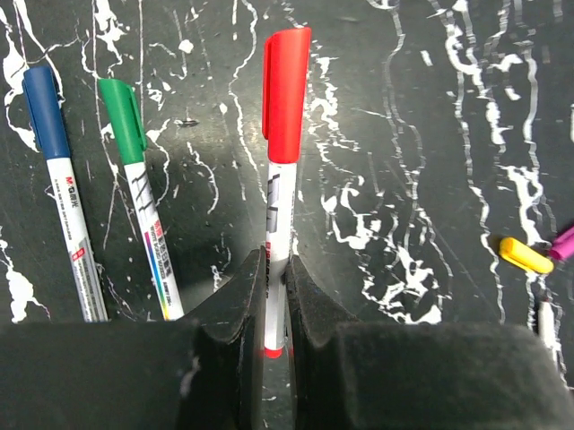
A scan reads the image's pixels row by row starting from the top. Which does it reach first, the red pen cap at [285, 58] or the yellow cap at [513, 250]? the red pen cap
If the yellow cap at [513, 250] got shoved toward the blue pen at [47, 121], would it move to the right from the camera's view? no
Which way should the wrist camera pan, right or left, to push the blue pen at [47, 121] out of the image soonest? right
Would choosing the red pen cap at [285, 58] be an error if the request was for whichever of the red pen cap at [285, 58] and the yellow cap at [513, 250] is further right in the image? yes
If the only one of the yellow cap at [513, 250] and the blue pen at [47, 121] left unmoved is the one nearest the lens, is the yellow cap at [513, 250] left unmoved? no
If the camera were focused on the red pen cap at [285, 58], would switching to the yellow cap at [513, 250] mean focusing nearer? no
